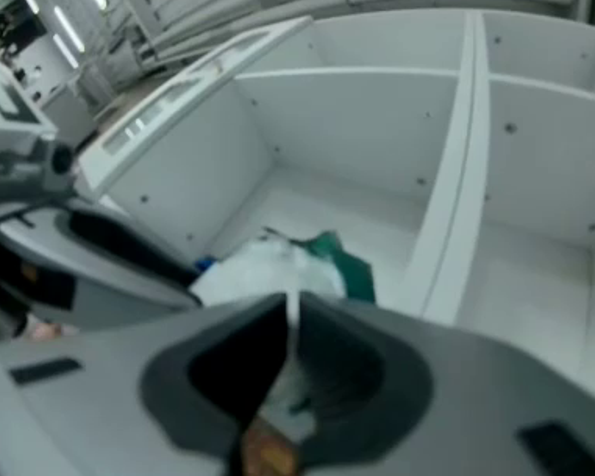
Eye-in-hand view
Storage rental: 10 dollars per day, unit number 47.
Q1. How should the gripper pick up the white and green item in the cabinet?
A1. Close on it gently and lift it clear of the cabinet's sides.

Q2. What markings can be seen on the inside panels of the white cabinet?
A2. Small dark round dots

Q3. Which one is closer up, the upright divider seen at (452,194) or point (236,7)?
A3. The upright divider seen at (452,194)

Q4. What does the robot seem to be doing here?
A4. Handling items at a white cabinet

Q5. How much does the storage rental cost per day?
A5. 10 dollars

